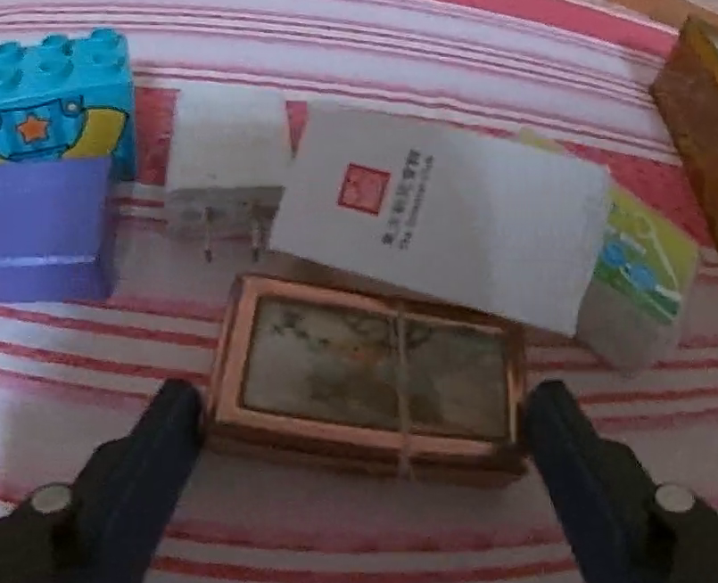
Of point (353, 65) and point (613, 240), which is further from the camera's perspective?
point (353, 65)

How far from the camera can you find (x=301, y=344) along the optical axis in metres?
0.119

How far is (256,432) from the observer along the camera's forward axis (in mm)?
109

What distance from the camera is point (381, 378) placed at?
0.384ft

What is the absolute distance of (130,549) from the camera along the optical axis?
0.248 feet

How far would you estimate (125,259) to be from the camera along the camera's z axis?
0.146 metres

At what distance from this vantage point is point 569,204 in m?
0.117

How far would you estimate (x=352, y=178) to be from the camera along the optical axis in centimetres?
12.8

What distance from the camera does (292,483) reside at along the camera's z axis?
0.390 feet

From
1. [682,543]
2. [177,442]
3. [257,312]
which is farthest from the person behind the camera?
[257,312]

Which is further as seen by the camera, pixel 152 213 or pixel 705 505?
pixel 152 213

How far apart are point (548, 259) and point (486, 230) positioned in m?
0.016

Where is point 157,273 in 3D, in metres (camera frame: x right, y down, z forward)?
(-0.056, -0.005, 0.145)

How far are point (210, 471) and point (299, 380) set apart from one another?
31 millimetres

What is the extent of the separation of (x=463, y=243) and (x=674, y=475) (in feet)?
0.311

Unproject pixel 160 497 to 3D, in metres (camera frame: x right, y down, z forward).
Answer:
(-0.036, 0.038, 0.089)

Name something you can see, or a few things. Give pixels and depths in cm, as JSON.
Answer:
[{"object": "white plug adapter", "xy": [227, 158], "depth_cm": 14.7}, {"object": "white card box", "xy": [450, 211], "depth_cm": 12.2}, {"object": "copper-framed flat box", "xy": [370, 376], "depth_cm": 11.7}, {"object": "green-patterned pack", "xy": [642, 274], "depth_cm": 14.0}, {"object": "purple block", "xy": [45, 229], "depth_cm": 12.3}, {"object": "blue toy brick", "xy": [31, 113], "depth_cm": 12.8}]

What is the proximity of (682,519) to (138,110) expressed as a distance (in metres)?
0.204
